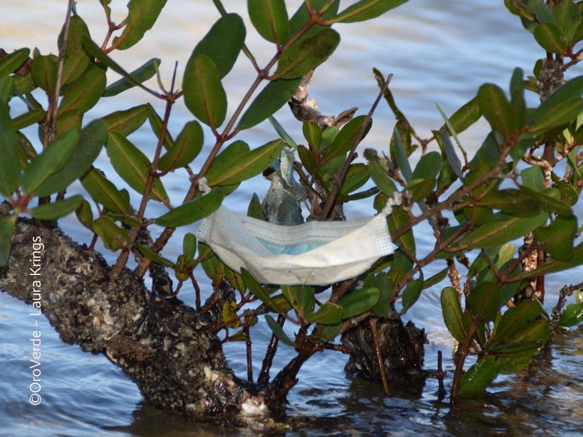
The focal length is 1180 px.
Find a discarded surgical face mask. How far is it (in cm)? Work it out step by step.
Position in the image: (299, 246)
Edges: (197, 237), (393, 249)
Size in the image = √((393 - 197)² + (249 - 237)²) = 196 px
Real size ≈ 16.5 cm
Depth = focal length · real size / size in the image = 1180 · 16.5 / 196 = 99.3 cm
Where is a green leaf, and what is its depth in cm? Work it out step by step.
Position in the image: (501, 230)
Edges: (455, 246), (548, 216)
Size in the image = √((548 - 455)² + (246 - 216)²) = 98 px
Real size ≈ 8.0 cm
Depth = focal length · real size / size in the image = 1180 · 8.0 / 98 = 96.3 cm
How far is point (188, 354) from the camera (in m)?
1.045
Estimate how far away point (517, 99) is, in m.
0.837
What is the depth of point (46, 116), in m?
1.011
